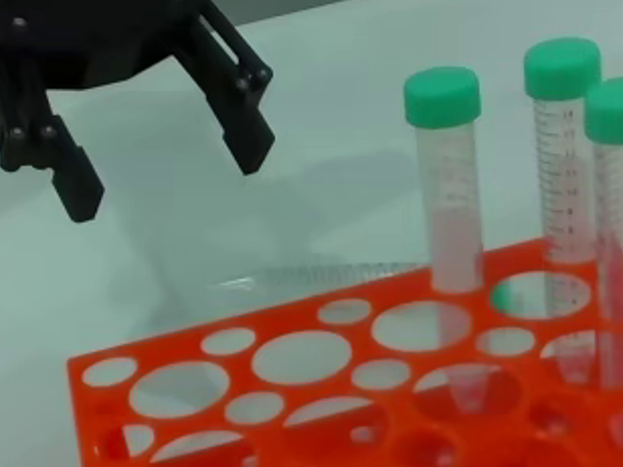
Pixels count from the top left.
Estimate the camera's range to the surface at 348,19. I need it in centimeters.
81.8 cm.
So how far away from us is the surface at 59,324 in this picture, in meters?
0.515 m.
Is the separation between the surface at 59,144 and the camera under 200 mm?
No.
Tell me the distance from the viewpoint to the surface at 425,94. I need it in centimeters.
32.9 cm.
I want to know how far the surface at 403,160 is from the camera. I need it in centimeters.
61.9 cm.
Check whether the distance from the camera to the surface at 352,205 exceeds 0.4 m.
Yes.
